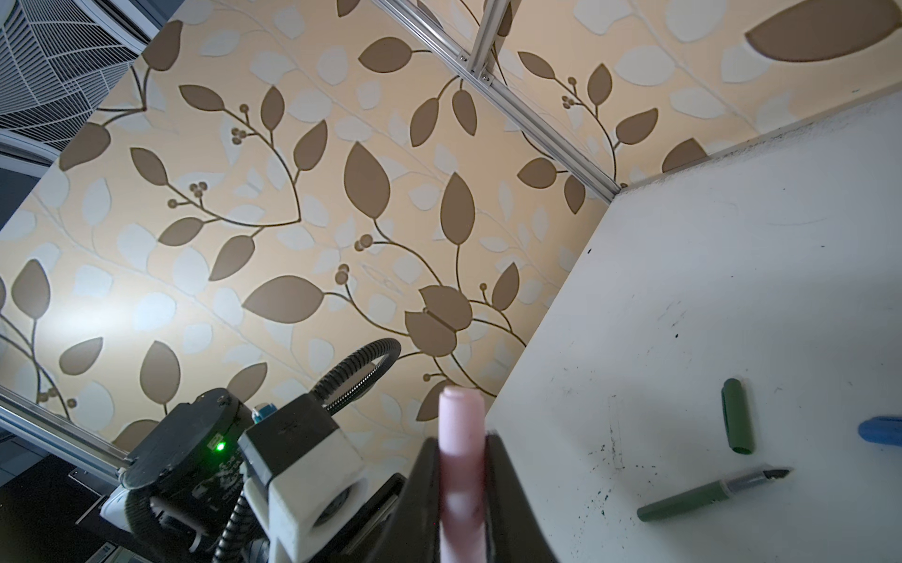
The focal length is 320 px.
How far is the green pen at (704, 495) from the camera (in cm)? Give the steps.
Actual size ≈ 12.2 cm
Opposite edges: (638, 517), (788, 468)
Apparent size = sqrt((788 - 638)^2 + (517 - 468)^2) = 158 px
Distance from the camera = focal length * actual size / apparent size = 320 * 12.2 / 158 = 24.7 cm
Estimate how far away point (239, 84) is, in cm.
64.4
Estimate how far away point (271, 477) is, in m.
0.12
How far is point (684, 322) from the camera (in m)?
0.37
